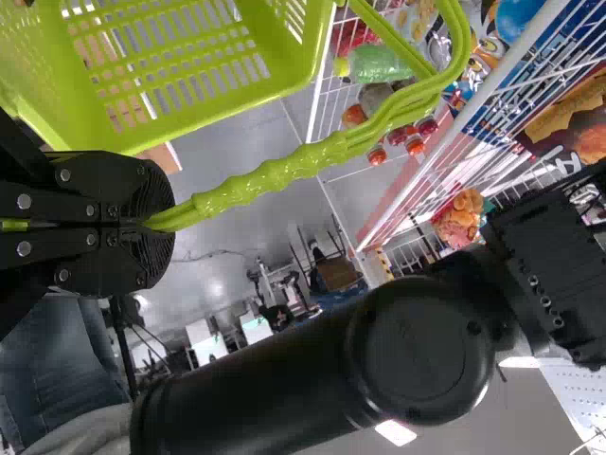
> Check the photo: how much farther is point (577,63) than point (543,242)? I need it in millimetres. No need to be exact. Leave out the unit.
223
> Between point (396,82) and point (603,187), how far is it? I need it in millimetres. No need to be exact. Leave out the unit.
584
> what depth is point (396,82) at
I need it in millimetres. No need to be exact. Leave out the unit.
737
> Does point (581,309) lie beyond 90 mm of the camera?
yes
> How far away from the viewer does point (502,53) sit? I need it in millimetres. No need to be exact. Leave out the unit.
487
